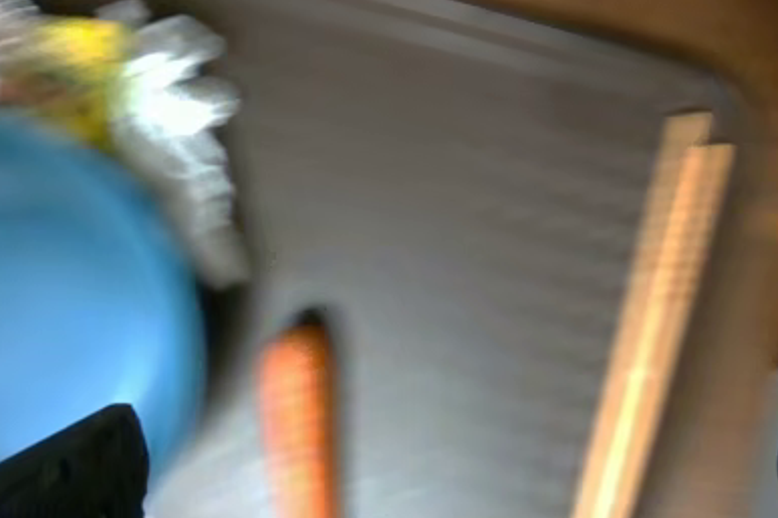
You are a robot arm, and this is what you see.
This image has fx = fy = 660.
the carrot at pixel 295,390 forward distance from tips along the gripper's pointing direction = 16 cm
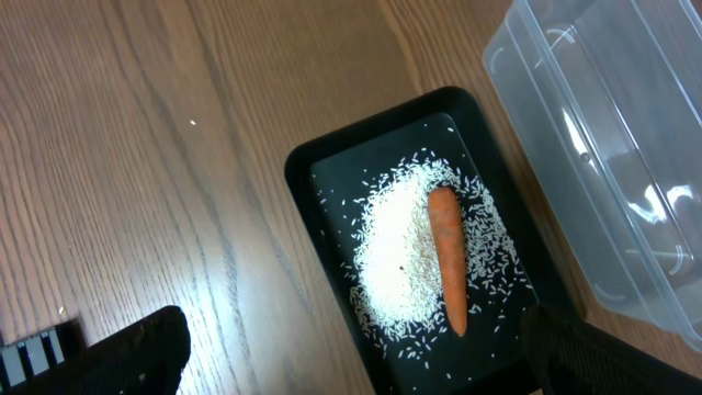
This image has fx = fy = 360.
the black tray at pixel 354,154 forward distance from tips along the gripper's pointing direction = 27 cm
